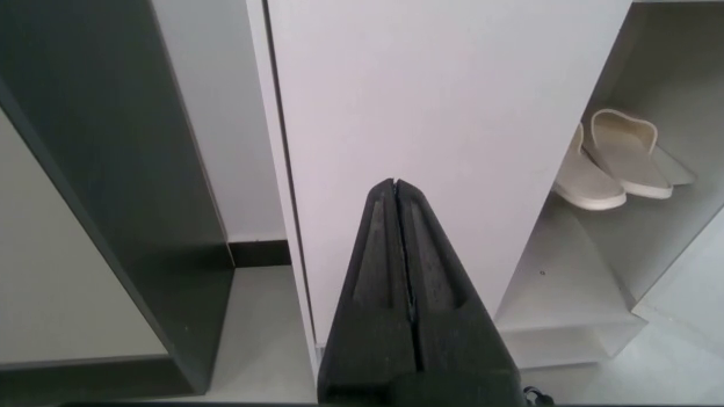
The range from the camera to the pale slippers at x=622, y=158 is 47.9 cm.
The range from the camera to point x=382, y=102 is 29.5 cm.
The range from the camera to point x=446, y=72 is 28.4 cm.
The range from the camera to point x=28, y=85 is 28.6 cm.
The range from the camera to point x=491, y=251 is 42.7 cm.
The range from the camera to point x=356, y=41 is 26.2 cm.
